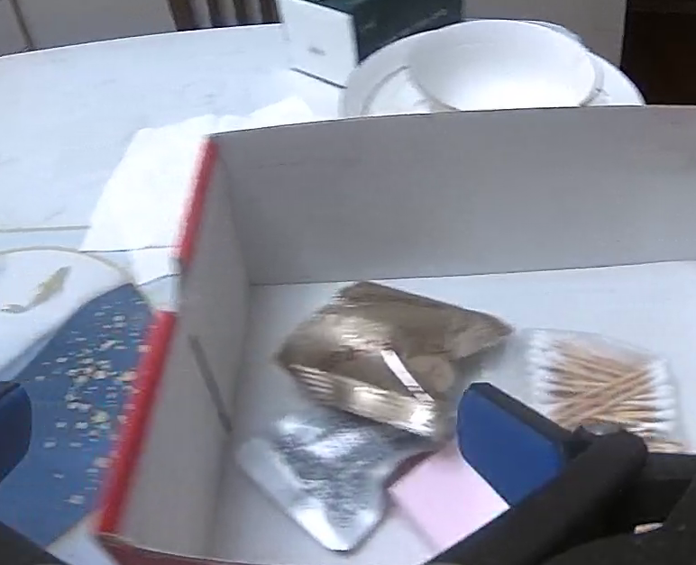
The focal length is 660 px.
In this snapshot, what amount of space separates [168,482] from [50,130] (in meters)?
0.426

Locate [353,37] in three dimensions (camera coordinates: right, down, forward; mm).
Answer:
(8, -186, 490)

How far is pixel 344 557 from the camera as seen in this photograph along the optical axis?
274 millimetres

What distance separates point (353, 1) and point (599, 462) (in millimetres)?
466

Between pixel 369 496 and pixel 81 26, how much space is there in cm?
133.5

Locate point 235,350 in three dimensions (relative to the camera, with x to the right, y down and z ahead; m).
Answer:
(-0.058, 0.036, 0.344)

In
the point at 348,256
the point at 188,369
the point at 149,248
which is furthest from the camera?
the point at 149,248

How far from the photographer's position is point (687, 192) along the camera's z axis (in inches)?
13.16

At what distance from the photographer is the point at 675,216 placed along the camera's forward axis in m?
0.347

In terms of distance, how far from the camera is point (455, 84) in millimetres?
406

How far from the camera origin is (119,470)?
7.77 inches

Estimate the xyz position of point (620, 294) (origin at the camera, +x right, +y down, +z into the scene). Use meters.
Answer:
(0.156, 0.009, 0.361)

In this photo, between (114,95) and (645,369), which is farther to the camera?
(114,95)

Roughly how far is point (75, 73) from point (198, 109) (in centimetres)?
18.4

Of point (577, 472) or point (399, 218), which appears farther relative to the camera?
point (399, 218)

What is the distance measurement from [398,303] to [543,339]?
7.6 cm

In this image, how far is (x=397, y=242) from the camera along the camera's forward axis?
366mm

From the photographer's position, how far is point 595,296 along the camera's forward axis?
36.3cm

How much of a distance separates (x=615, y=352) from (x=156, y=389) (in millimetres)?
216

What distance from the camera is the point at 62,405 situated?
34.3cm

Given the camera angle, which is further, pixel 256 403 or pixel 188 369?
pixel 256 403

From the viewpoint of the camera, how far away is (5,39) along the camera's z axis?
122.1 cm

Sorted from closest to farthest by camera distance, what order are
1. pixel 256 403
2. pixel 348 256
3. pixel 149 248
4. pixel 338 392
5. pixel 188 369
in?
pixel 188 369 → pixel 338 392 → pixel 256 403 → pixel 348 256 → pixel 149 248
